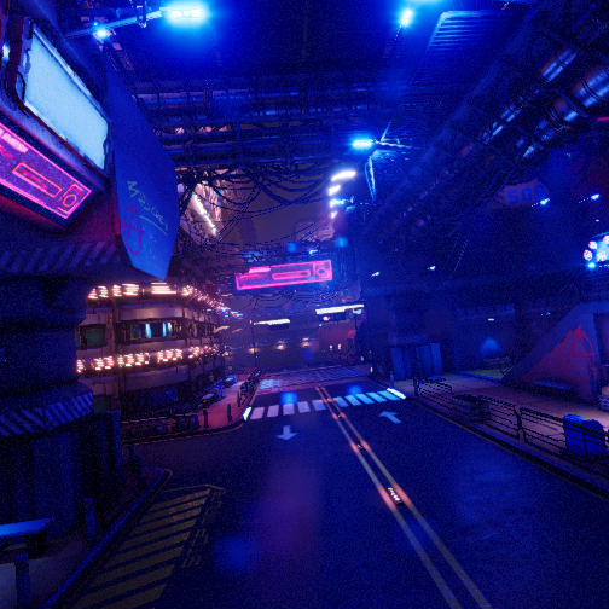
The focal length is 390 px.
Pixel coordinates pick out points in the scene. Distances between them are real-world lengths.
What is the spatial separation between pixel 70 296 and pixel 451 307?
29949 millimetres

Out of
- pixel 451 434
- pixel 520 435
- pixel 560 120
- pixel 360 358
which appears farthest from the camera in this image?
pixel 360 358

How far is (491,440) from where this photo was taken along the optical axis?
14692 mm

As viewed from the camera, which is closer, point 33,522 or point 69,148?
point 69,148

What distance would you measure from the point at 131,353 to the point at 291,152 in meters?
16.8

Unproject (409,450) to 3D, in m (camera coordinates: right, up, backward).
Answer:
(4.10, -5.66, -14.81)

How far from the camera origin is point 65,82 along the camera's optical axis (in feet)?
28.4

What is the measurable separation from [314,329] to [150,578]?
66.0 m

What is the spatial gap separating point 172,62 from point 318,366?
1665 inches

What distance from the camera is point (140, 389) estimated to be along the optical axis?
87.1 ft

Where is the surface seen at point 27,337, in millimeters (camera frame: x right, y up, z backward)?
(-8410, -1015, -12118)

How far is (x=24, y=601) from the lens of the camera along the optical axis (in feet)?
25.1

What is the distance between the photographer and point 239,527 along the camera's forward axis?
10394 millimetres

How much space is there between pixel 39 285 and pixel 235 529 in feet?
30.2

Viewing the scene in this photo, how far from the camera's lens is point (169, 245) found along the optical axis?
16204mm

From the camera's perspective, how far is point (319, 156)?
67.7 feet

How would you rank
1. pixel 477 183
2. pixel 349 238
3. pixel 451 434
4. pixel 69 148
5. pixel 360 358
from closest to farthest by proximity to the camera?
pixel 69 148 < pixel 451 434 < pixel 477 183 < pixel 349 238 < pixel 360 358

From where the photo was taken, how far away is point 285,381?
42510 millimetres

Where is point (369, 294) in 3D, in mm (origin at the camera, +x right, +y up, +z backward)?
(5505, 861, -32224)

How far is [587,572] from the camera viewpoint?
6858mm

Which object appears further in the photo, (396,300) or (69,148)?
(396,300)

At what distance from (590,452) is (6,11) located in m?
16.3

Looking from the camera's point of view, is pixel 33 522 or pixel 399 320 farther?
pixel 399 320
